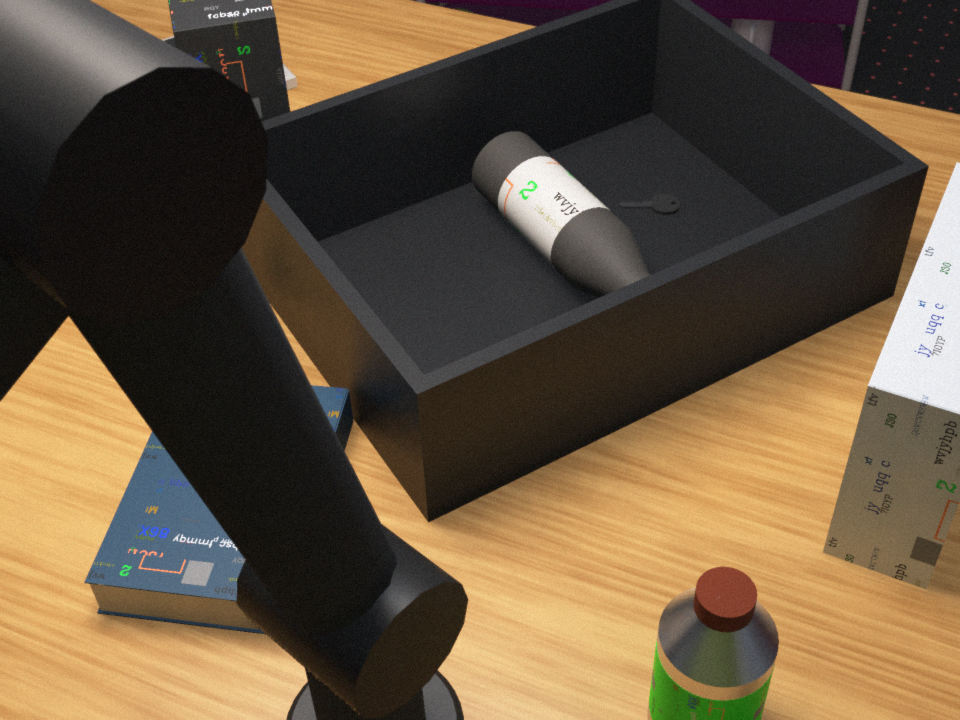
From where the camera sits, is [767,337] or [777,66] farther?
[777,66]

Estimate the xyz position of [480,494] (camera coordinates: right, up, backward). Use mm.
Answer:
(0, -87, -832)

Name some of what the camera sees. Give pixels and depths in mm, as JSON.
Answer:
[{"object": "bottle", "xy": [713, 652], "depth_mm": 632}]

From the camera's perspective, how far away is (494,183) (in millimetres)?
996

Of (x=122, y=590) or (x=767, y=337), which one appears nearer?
(x=122, y=590)

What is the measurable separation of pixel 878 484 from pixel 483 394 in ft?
0.77

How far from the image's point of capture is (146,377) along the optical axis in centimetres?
39.9

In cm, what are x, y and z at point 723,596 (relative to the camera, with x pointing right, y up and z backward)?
(11.9, -11.6, -62.7)

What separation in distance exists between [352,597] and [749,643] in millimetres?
212

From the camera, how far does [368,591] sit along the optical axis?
1.797ft

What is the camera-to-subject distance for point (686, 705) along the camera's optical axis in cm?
65.7

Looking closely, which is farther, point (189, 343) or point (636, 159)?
point (636, 159)

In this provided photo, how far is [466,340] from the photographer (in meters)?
0.93

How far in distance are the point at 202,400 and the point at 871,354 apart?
24.64 inches

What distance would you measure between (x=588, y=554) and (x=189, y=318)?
1.520ft

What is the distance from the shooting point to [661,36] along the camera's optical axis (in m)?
1.07

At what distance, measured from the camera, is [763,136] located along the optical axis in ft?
3.29

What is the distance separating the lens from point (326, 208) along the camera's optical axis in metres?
1.00
